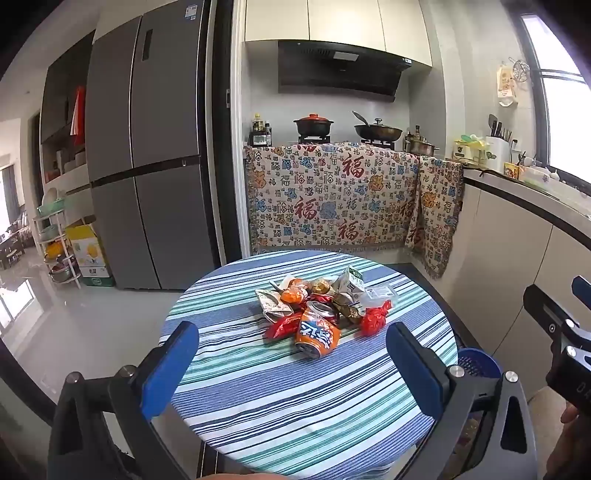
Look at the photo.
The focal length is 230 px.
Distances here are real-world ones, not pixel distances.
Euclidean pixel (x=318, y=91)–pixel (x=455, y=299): 64 inches
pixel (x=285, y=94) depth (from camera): 52 inches
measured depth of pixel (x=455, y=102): 37 inches
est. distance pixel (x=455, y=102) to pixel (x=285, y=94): 47 inches
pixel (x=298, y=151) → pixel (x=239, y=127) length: 12 inches
